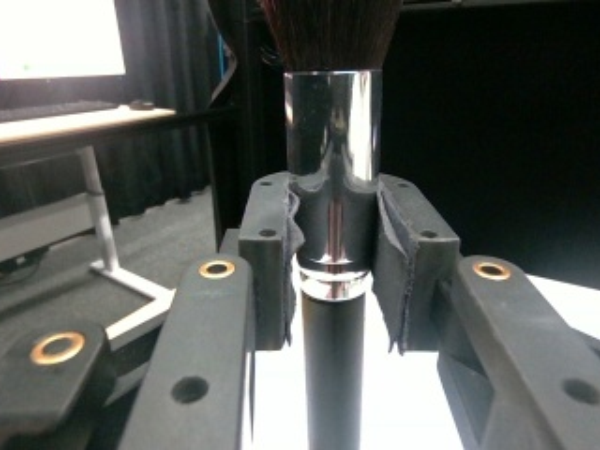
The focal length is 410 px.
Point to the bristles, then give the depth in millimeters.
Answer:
[330,29], 84 millimeters

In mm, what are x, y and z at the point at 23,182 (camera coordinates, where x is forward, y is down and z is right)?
(1796, -187, -1224)

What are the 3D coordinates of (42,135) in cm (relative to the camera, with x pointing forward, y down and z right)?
(97.0, -21.3, -61.6)

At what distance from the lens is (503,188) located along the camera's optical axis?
76.8cm

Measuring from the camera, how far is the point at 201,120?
1330mm

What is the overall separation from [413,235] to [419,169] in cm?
83.5

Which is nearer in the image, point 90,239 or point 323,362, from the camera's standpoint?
point 323,362

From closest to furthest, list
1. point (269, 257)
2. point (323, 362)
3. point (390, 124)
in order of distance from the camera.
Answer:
point (269, 257) → point (323, 362) → point (390, 124)

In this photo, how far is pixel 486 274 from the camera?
73mm

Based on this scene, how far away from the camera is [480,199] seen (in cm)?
80.1

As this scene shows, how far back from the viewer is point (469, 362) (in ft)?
0.236

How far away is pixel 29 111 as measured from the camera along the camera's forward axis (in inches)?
51.97

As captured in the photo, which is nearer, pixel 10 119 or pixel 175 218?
pixel 10 119

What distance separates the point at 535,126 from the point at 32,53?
1.540 metres

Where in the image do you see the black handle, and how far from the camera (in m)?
(334,375), 0.111 m

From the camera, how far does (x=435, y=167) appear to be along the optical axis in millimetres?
846

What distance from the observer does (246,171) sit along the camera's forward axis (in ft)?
4.811

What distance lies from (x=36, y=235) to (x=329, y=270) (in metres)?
1.787

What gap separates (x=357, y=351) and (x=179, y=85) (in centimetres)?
254.6
